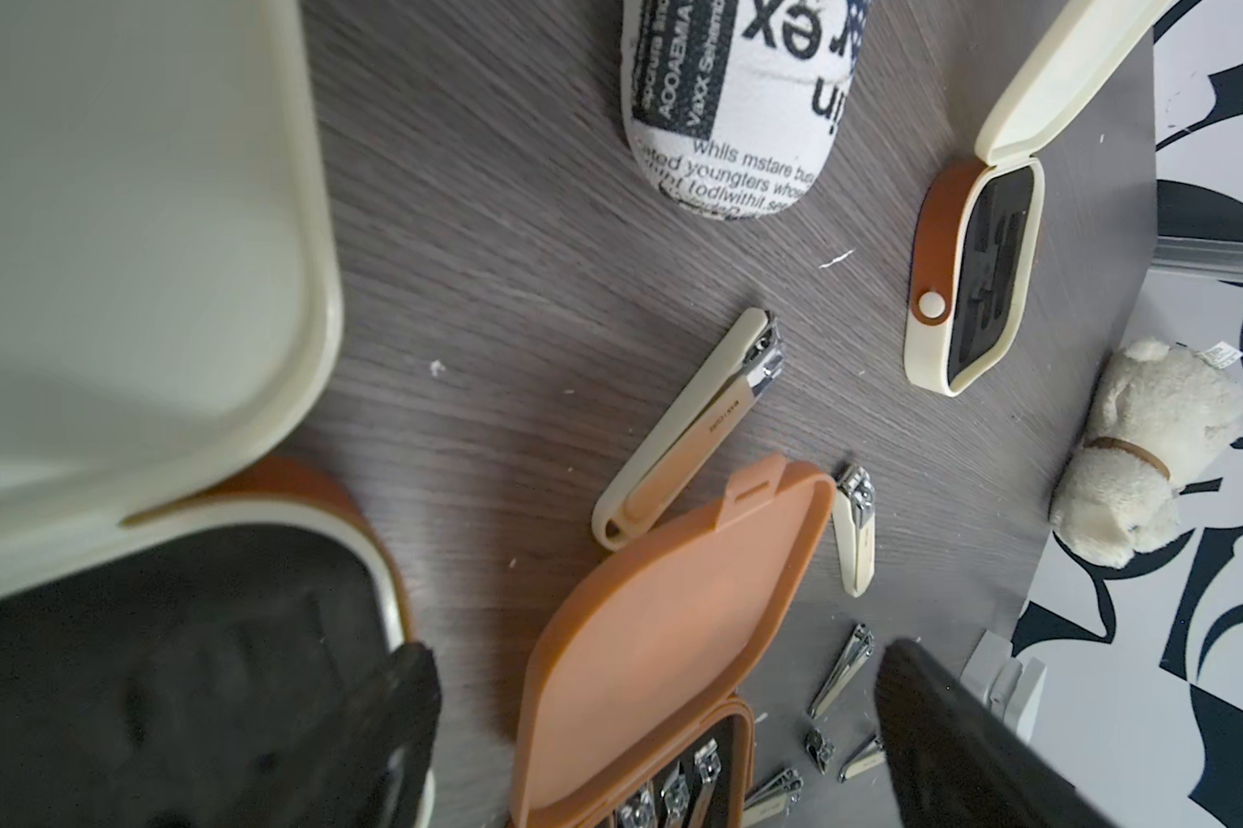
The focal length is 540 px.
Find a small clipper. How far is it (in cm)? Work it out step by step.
Position in the image: (716, 399)
Opposite edges: (601, 543), (776, 323)
Apparent span = √((776 - 601)² + (543 - 323)²) = 281 px
Physical span ≈ 8.7 cm
Distance = focal length · physical span / apparent span = 540 · 8.7 / 281 = 16.7 cm
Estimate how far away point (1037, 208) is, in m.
0.30
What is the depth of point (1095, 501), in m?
0.58
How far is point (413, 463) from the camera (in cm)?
12.3
